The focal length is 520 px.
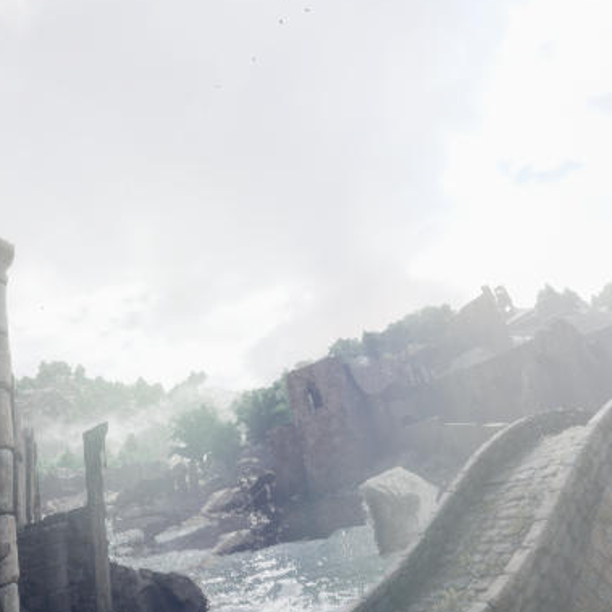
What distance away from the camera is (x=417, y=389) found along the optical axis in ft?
184

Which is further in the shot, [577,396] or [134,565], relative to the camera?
[134,565]

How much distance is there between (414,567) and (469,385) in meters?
41.2

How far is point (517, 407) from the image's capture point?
46621 millimetres

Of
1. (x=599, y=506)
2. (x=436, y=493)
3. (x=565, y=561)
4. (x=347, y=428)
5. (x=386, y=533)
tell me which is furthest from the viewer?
(x=347, y=428)

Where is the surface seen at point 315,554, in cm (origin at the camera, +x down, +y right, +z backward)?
(1528, 75, -3436)

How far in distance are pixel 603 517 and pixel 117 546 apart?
53171mm

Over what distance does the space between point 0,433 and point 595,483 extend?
11027 millimetres

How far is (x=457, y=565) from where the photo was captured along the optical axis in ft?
40.0

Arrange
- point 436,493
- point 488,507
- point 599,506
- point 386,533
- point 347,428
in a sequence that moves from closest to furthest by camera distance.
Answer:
point 599,506
point 488,507
point 386,533
point 436,493
point 347,428

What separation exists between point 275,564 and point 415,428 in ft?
54.7

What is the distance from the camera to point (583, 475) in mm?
11105

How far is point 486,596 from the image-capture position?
30.5 feet

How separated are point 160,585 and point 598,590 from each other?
14.2 m

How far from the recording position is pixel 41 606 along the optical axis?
1393cm

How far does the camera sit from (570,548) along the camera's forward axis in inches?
403

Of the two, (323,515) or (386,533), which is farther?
(323,515)

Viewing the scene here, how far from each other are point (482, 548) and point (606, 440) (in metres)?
3.72

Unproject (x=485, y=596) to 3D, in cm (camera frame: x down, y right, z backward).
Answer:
(488, 309, -932)

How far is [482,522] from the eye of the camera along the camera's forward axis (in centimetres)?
1307

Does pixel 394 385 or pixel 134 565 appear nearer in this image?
pixel 134 565

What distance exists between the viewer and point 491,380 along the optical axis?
4666 centimetres

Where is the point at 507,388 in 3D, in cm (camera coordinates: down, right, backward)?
(724, 1848, -4731)
